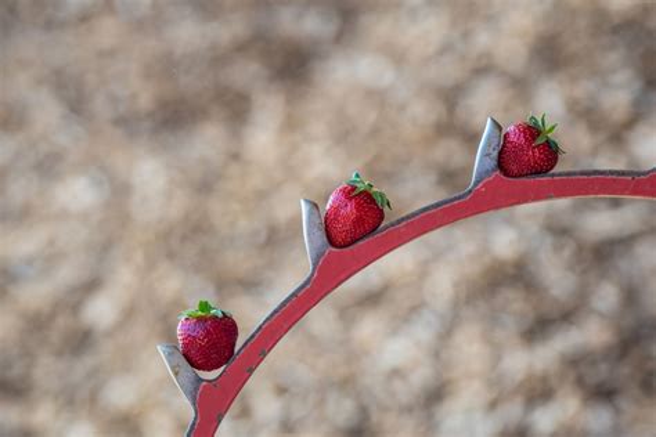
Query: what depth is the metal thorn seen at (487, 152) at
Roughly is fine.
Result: I'd say 87 centimeters.
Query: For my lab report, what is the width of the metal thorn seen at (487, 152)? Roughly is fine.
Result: That'd be about 1 centimeter.
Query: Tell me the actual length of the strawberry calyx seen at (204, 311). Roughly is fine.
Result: I'd put the strawberry calyx seen at (204, 311) at 3 centimeters.
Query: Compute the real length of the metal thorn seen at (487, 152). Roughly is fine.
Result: Roughly 4 centimeters at its longest.
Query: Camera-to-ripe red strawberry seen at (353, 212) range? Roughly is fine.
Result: 86 centimeters from the camera.
